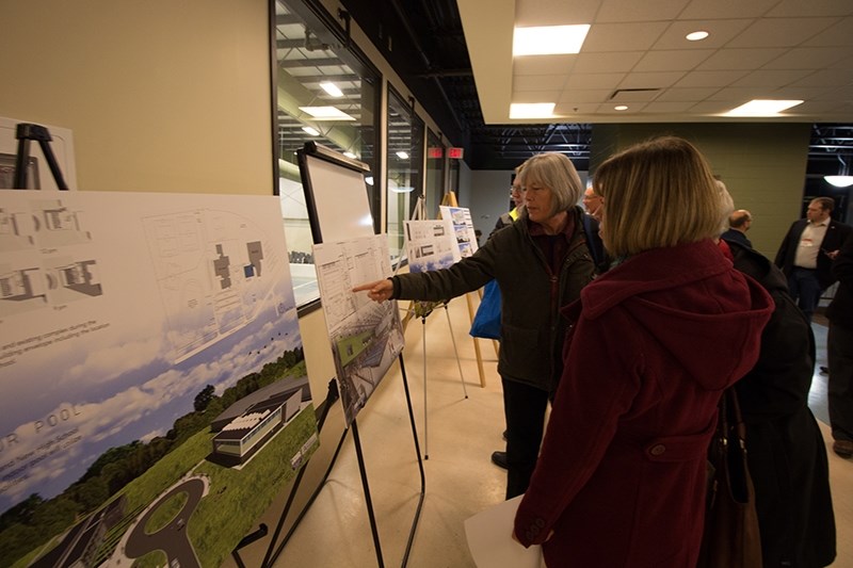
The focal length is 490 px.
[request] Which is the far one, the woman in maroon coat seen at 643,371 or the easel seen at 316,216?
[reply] I think the easel.
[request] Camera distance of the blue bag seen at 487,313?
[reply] Estimated at 313.2 cm.
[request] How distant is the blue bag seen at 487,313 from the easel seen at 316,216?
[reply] About 161.0 cm apart.
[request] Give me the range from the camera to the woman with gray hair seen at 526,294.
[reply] It's about 206.5 cm away.
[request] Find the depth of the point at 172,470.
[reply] The point at 172,470 sits about 121.6 cm away.
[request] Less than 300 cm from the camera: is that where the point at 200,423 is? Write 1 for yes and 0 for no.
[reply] 1
